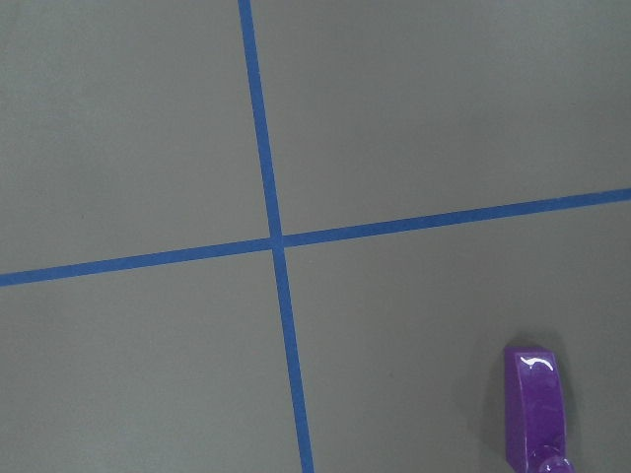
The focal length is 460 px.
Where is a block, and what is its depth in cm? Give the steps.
Position in the image: (534, 415)
Edges: (505, 409), (564, 409)
Span in the image = 564 − 505 = 59 px
True span ≈ 4.4 cm
Distance from the camera = focal length × true span / span in the image = 460 × 4.4 / 59 = 34.3 cm
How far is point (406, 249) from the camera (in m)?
0.383
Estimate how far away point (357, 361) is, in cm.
38.4
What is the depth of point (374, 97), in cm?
38.4
